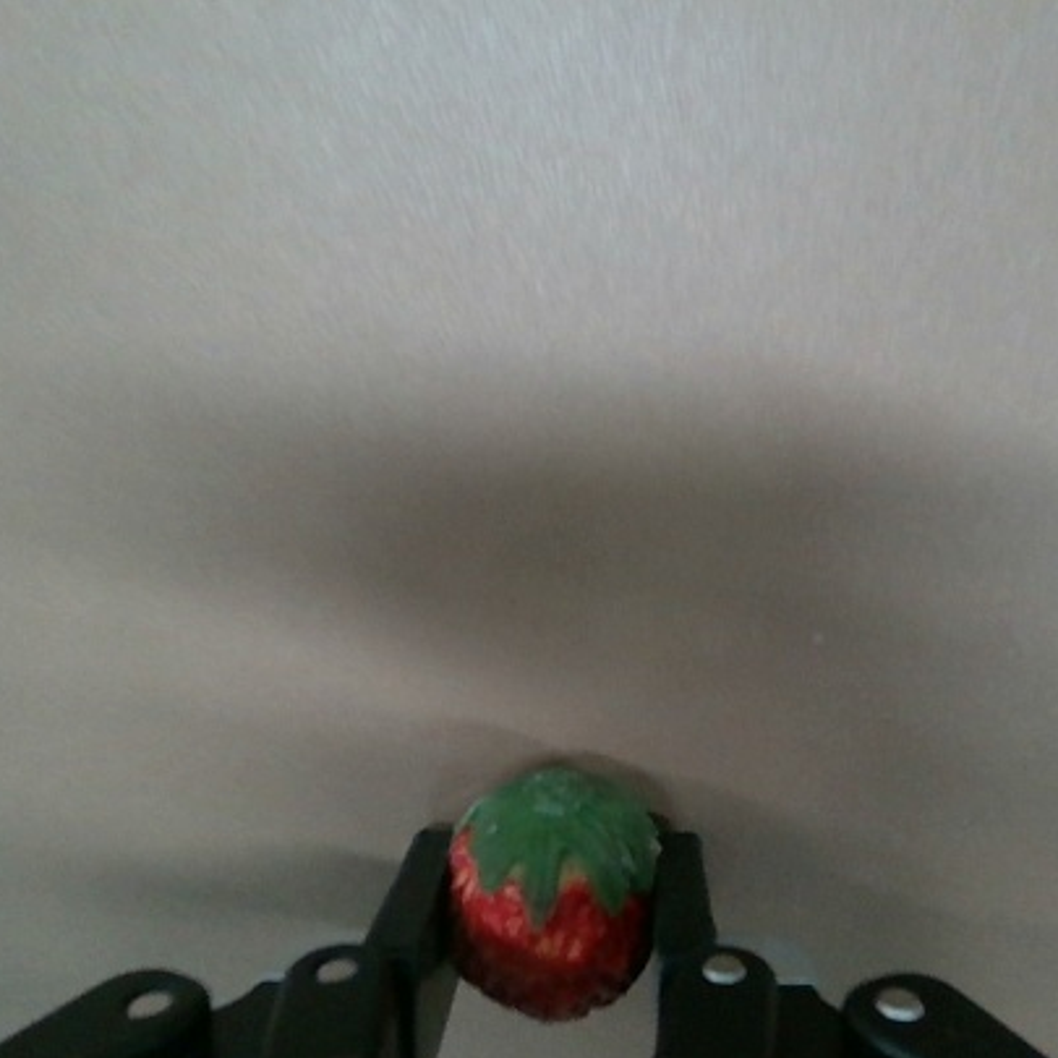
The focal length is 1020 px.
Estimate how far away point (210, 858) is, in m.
0.155
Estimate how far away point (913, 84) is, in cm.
13.1
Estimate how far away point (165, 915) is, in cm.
15.7
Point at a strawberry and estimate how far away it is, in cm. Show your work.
Position in the image: (552, 852)
Opposite edges: (553, 769), (553, 1020)
Size in the image = 1020 − 769 = 251 px
Actual size ≈ 3.3 cm
Depth = focal length × actual size / size in the image = 1020 × 3.3 / 251 = 13.4 cm
